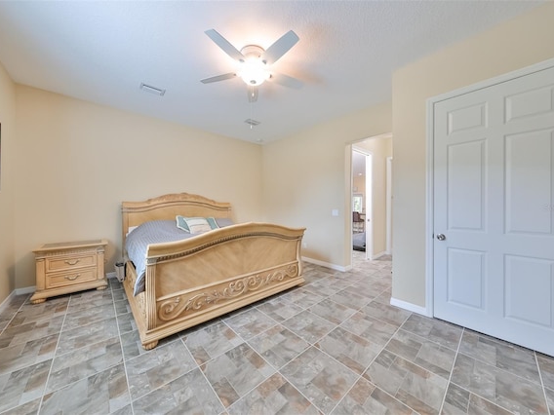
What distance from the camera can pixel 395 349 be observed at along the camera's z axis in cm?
180

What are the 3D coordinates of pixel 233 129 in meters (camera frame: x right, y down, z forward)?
(-0.90, -1.57, 4.28)

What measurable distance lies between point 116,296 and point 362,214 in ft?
26.7

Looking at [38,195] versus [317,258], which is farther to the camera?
[317,258]

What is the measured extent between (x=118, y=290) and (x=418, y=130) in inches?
163

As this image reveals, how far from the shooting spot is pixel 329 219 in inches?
159

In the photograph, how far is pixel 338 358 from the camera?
1.67 m

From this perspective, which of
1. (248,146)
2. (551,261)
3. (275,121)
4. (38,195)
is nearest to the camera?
(551,261)

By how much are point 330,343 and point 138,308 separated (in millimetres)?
1771

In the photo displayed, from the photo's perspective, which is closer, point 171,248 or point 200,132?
point 171,248

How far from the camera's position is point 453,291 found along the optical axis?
7.26 ft

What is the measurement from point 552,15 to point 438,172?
1.32m

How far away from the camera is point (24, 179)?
8.58 feet

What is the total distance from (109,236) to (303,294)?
3072mm

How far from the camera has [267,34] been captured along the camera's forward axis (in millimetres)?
1905

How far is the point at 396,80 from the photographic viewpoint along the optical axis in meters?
2.54

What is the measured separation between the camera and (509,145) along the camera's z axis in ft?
6.30

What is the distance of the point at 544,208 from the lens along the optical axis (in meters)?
1.80

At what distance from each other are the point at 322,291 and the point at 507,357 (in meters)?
1.66

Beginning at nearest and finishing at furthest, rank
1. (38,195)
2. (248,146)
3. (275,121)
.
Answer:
(38,195)
(275,121)
(248,146)

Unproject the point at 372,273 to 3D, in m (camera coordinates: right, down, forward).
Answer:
(1.60, 1.12, 3.76)

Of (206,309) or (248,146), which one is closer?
(206,309)

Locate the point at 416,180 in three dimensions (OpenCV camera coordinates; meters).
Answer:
(1.49, -0.29, 2.40)
